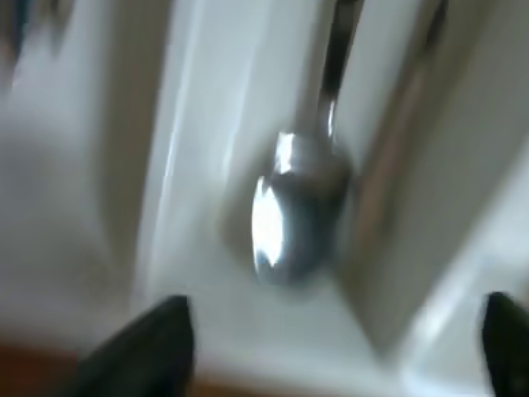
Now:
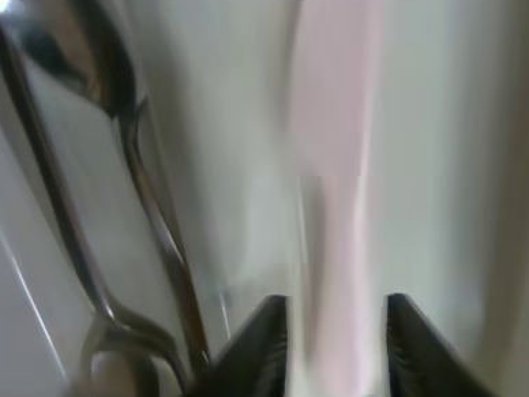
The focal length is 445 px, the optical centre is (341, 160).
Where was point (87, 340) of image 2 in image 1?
[262, 136]
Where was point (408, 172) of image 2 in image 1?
out of view
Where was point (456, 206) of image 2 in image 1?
out of view
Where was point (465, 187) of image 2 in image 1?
out of view
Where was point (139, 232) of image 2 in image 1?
[383, 44]
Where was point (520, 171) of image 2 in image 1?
out of view
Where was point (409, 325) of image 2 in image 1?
on the gripper
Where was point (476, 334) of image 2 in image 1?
out of view
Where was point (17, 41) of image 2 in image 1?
out of view
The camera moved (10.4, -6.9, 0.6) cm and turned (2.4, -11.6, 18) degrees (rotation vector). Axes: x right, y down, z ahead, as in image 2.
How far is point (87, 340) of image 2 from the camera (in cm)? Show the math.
Match in image 1: (262, 136)
Lens distortion: small
Corrected for the turn = (262, 136) rotated by (-2.4, 11.6, -18) degrees = (351, 166)
Parallax in x = 351 - 87 = 264 px
Pixels from centre = 351 - 341 = 10 px
Depth = (focal length * move right - pixels from centre * move ahead) / parallax = (445 * 10.4 - 10 * 0.6) / 264 = (4628 - 6) / 264 = 4622 / 264 = 17.5 cm
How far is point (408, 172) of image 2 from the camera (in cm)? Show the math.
Match in image 1: out of view, so can't triangulate
Estimated depth: about 13.7 cm
